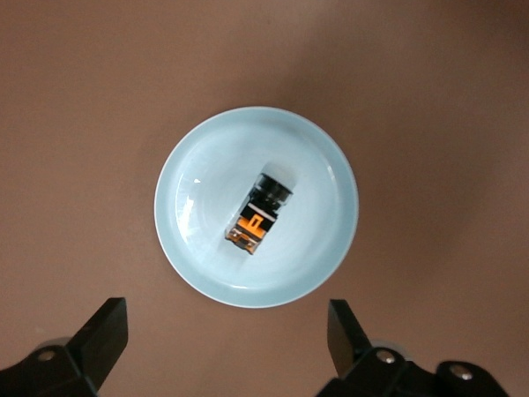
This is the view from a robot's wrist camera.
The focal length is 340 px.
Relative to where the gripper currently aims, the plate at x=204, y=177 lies 32 millimeters to the left and 59 millimeters up.
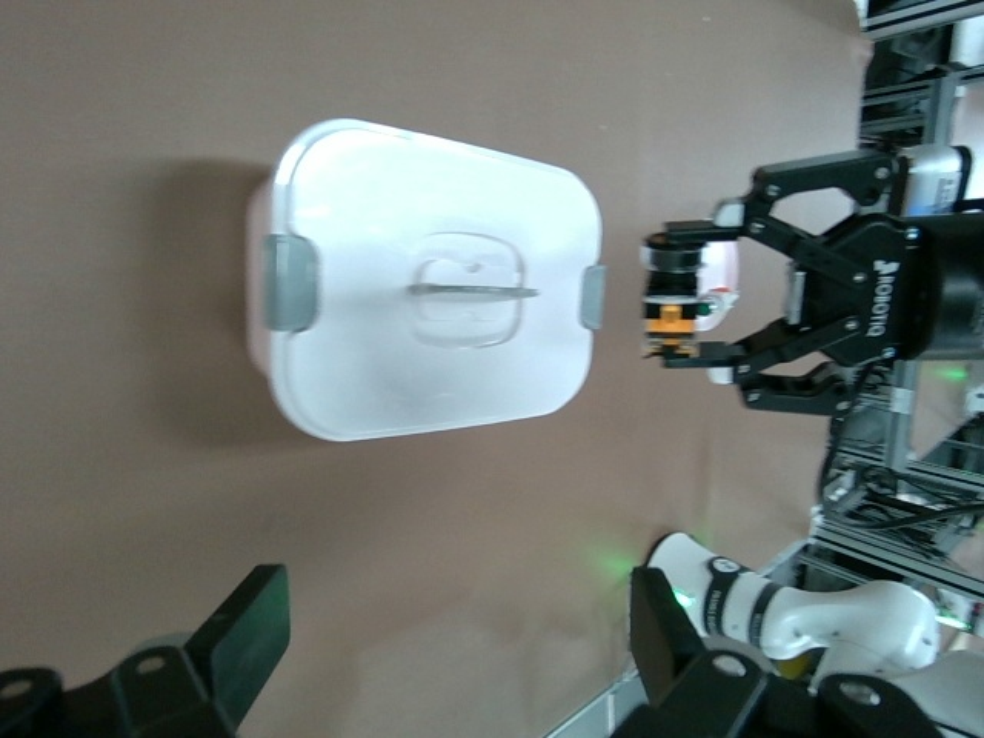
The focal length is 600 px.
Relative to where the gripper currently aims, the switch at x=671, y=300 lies 112 millimeters to the right and 90 millimeters up.
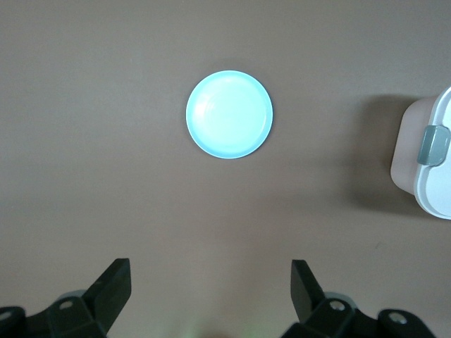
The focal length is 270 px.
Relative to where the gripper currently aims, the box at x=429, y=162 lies 341 millimeters to the right and 53 millimeters up.
